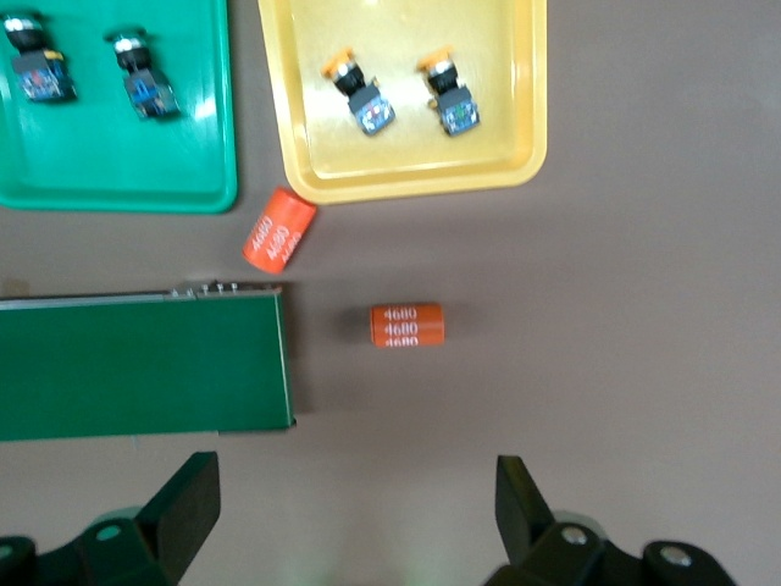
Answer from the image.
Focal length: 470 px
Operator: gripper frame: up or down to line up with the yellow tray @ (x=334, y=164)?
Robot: up
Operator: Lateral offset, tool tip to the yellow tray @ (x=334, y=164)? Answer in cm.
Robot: left by 4.8 cm
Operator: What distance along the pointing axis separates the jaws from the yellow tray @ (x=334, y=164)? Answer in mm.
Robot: 357 mm
